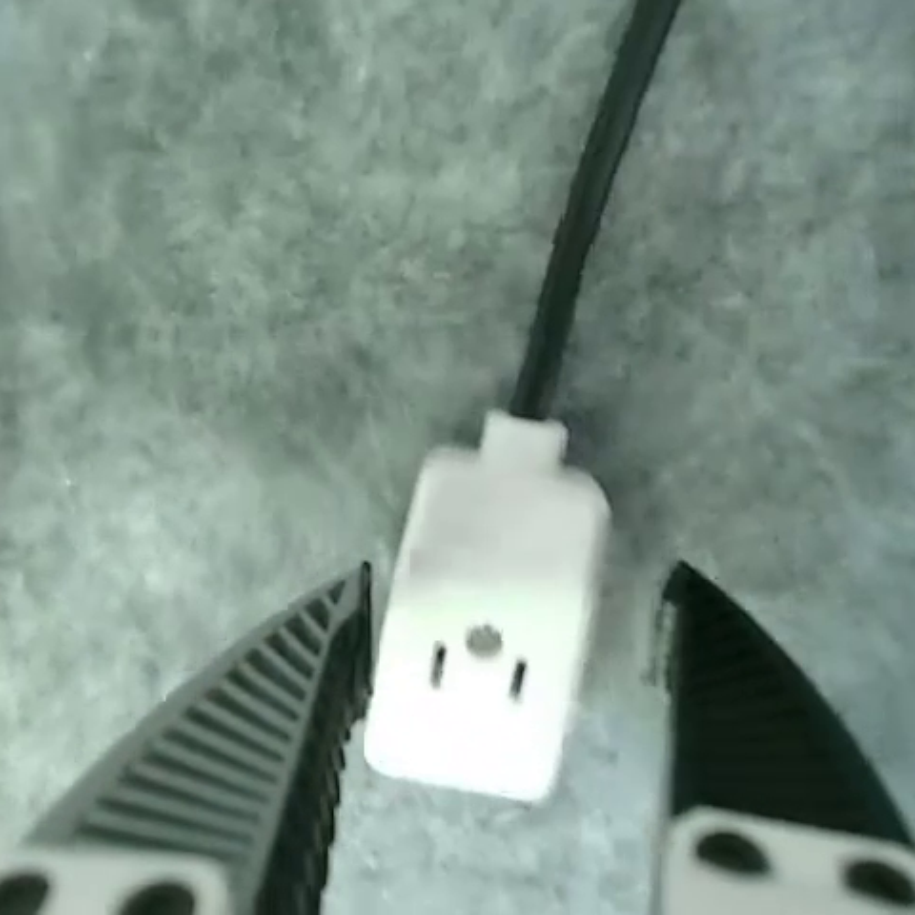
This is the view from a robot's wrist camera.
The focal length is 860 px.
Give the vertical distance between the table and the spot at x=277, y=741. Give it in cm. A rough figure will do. about 6 centimeters
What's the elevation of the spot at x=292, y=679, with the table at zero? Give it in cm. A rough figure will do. about 5 centimeters
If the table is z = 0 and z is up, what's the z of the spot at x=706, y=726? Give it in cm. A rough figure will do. about 5 centimeters
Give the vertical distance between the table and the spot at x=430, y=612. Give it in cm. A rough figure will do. about 2 centimeters
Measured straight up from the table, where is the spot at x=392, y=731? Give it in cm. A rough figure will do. about 2 centimeters
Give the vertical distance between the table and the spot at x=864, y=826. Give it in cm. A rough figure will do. about 6 centimeters
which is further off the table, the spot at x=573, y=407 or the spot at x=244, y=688 the spot at x=244, y=688
